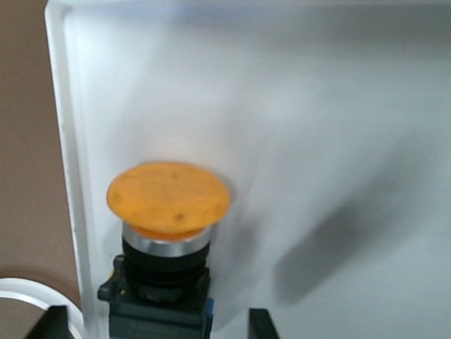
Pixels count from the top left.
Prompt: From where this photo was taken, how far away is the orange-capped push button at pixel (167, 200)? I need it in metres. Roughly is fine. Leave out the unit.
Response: 0.13

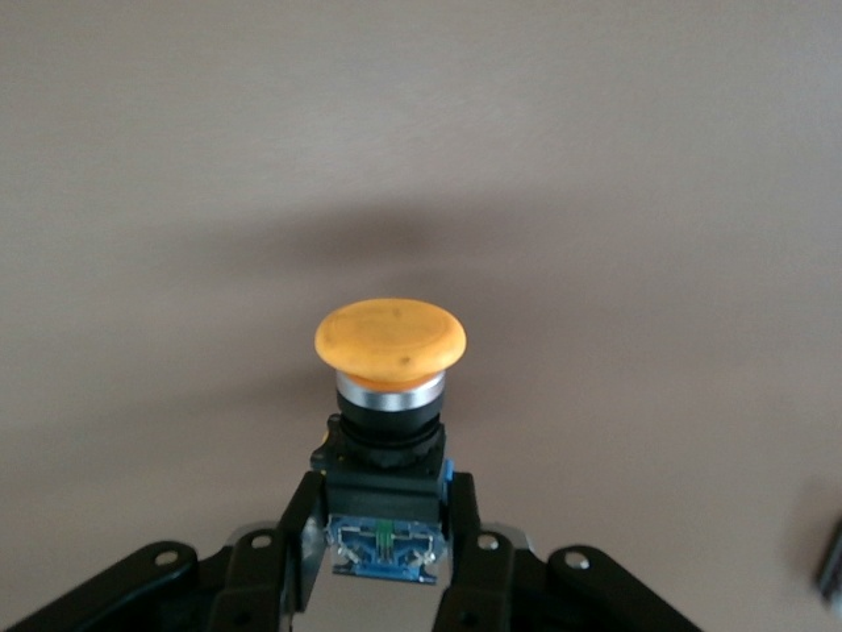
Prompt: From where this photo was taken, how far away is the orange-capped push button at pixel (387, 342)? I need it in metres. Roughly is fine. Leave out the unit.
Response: 0.13

